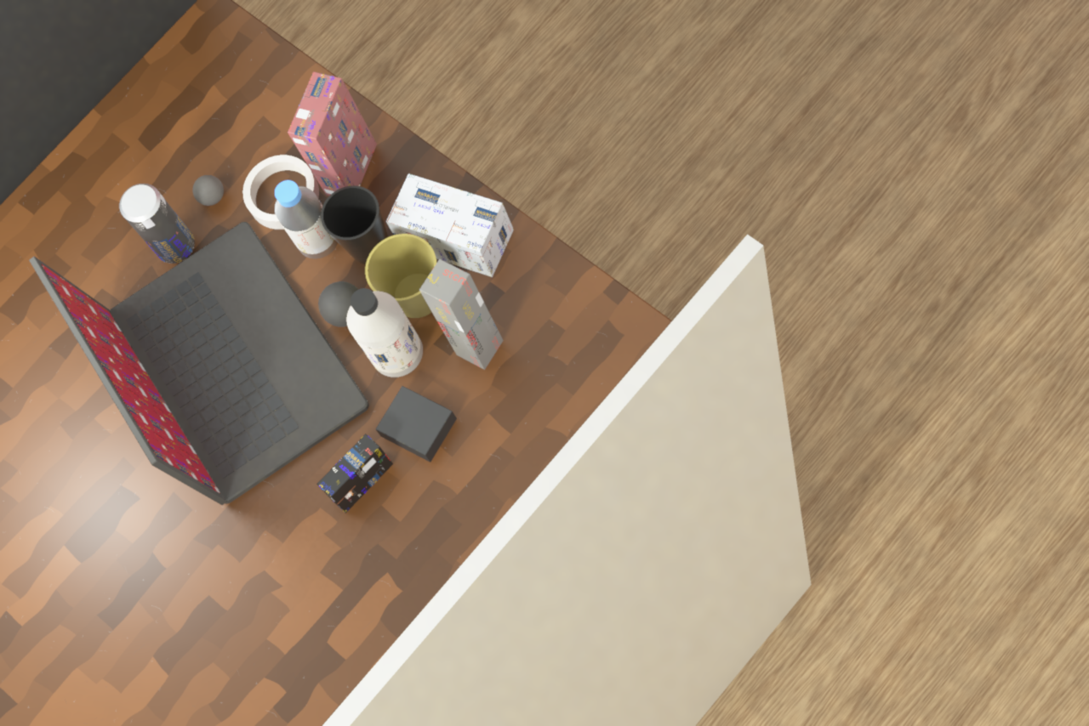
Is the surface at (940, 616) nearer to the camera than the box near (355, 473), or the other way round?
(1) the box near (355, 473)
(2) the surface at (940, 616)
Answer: 1
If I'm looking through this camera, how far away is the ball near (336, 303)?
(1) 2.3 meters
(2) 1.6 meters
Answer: 1
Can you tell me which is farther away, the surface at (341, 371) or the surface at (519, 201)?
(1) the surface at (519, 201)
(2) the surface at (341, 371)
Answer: 1
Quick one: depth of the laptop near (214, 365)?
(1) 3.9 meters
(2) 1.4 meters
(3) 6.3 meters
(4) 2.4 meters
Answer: 4
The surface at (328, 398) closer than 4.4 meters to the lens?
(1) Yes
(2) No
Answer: 1
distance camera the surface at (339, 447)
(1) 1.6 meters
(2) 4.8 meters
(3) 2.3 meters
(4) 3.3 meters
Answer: 3
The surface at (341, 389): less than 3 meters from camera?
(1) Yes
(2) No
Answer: 1
